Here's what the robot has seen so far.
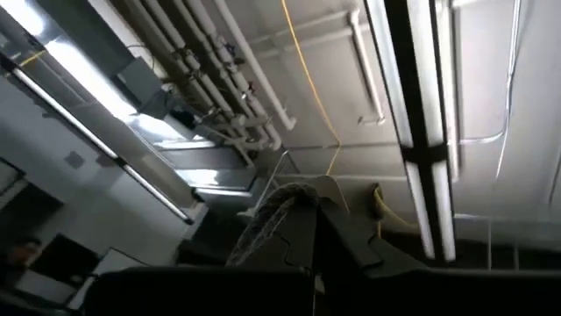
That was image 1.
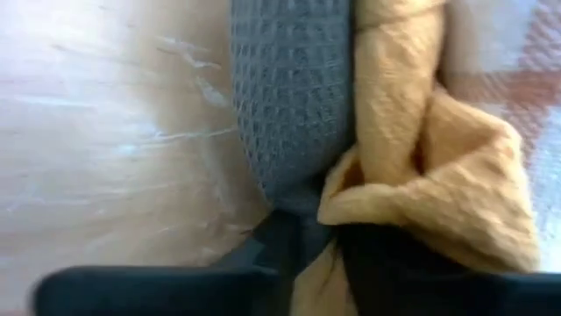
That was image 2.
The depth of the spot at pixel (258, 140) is 0.08 metres.
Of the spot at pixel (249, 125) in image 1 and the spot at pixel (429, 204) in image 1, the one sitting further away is the spot at pixel (249, 125) in image 1.
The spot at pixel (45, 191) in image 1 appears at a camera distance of 2.87 metres.
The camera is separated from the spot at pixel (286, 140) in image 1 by 2.63 metres.
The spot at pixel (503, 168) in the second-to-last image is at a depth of 2.02 metres.
